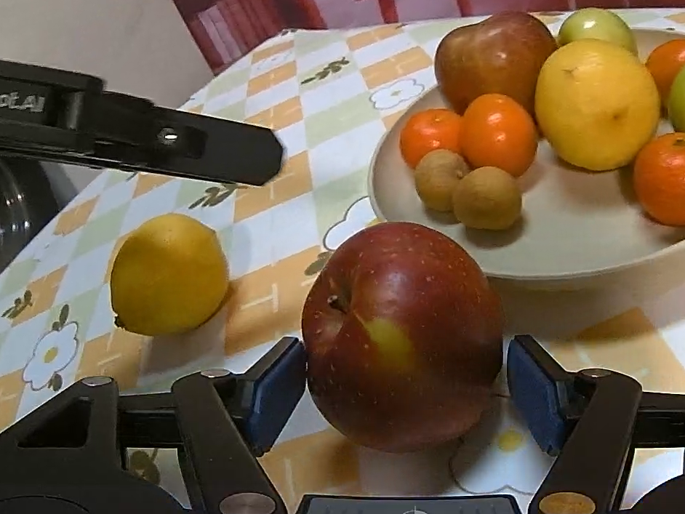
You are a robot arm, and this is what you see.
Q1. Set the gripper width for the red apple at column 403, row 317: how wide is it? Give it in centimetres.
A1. 5 cm

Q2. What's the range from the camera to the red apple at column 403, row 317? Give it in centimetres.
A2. 12 cm

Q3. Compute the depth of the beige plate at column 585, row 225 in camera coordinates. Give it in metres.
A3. 0.22 m

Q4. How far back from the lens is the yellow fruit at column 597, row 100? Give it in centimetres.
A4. 20 cm

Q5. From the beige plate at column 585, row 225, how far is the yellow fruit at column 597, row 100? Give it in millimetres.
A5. 52 mm

